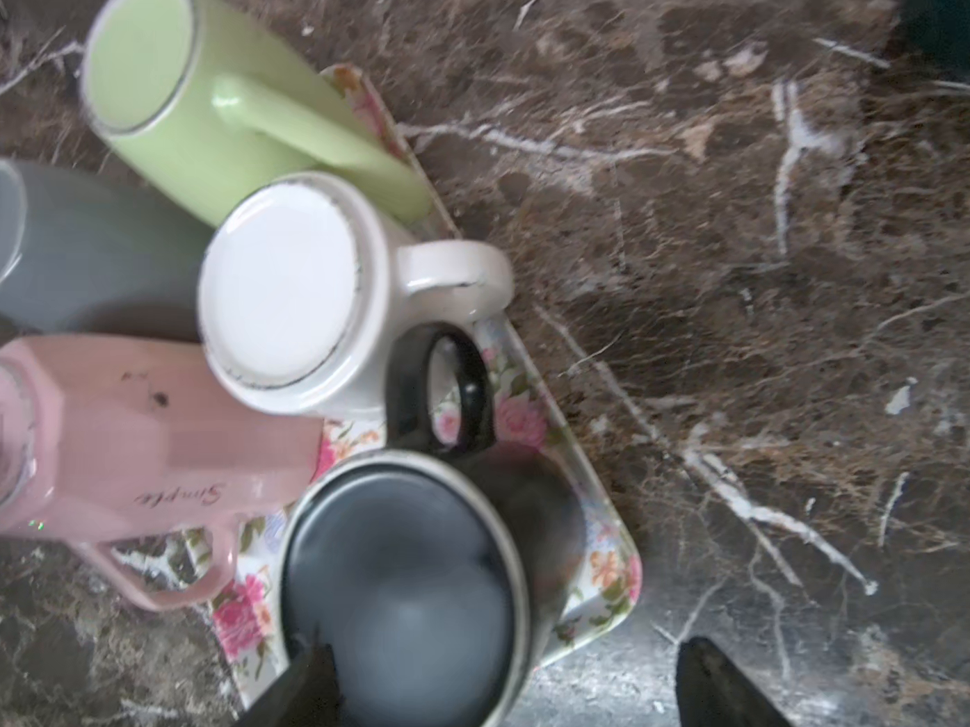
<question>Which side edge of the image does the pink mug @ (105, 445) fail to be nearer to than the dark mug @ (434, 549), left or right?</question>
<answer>Right.</answer>
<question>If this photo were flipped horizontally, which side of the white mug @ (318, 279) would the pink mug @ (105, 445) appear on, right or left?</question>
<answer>Right.</answer>
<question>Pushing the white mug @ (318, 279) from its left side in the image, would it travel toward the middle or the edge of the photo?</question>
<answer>The middle.</answer>
